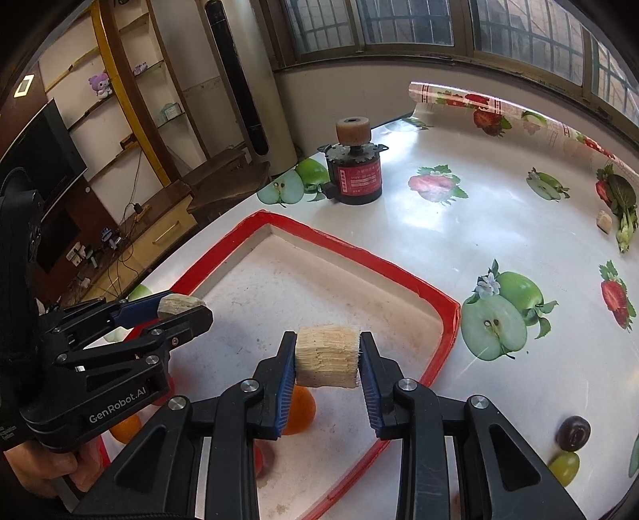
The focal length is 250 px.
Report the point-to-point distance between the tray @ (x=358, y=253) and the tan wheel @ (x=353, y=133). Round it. 0.12 m
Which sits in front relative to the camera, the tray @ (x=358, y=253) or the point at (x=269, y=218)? The tray @ (x=358, y=253)
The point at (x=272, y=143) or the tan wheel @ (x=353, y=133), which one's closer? The tan wheel @ (x=353, y=133)
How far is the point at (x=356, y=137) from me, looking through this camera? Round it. 0.20 m
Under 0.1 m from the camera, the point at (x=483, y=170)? No
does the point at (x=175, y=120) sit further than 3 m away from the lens No
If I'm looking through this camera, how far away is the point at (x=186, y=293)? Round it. 0.20 m
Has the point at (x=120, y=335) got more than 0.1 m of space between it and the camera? Yes
